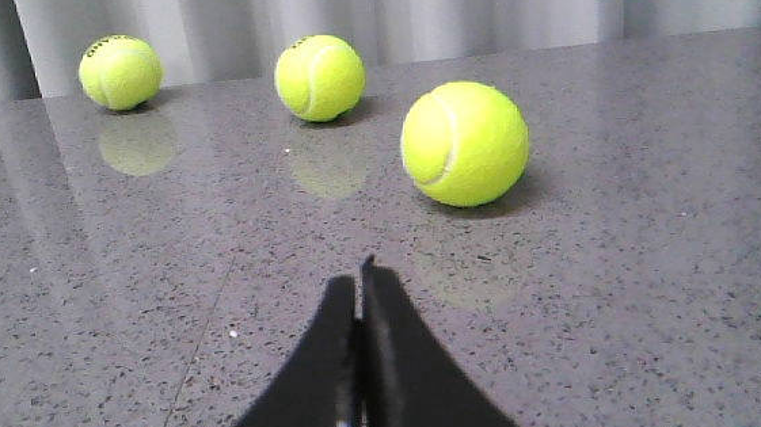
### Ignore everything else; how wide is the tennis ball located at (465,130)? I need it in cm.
6.5 centimeters

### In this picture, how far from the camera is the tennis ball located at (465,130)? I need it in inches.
12.9 inches

